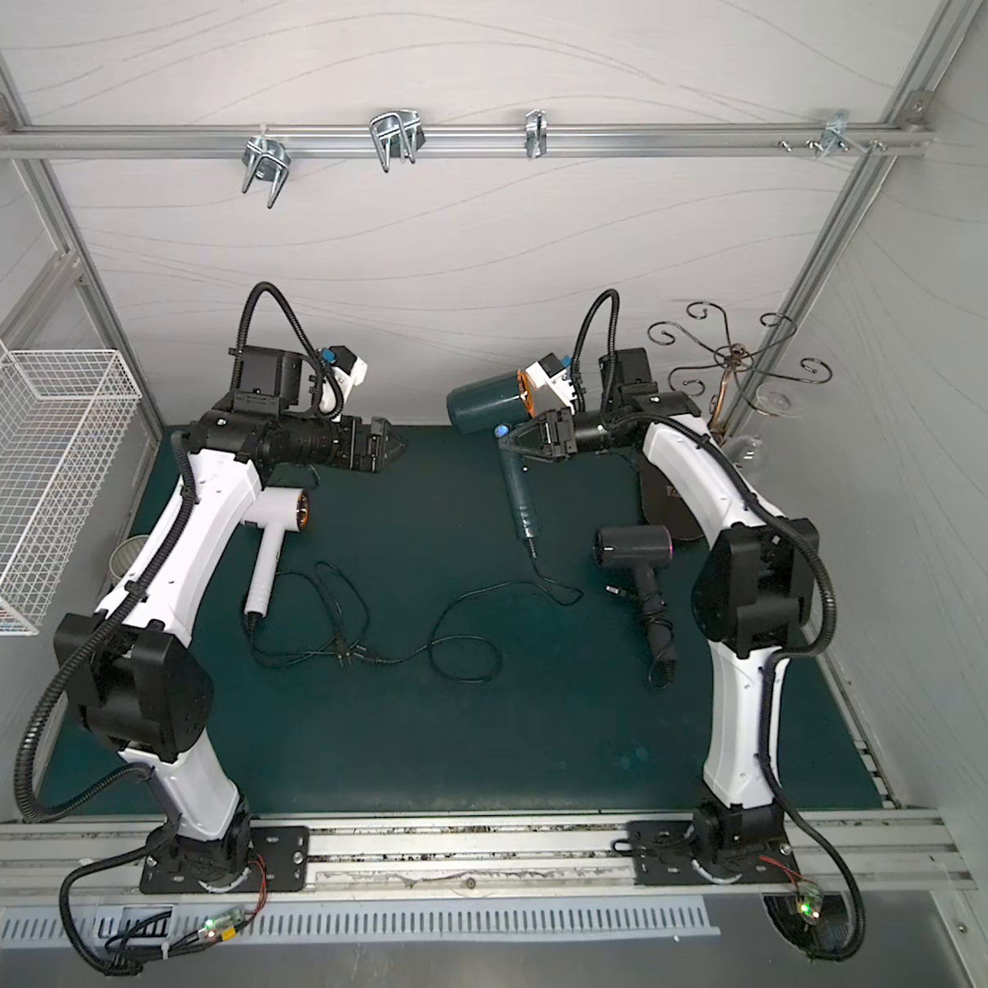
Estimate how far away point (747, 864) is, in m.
0.694
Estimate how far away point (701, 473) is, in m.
0.645
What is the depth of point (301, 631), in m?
0.952
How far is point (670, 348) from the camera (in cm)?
90.8
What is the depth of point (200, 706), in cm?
50.6
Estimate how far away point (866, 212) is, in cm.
90.7
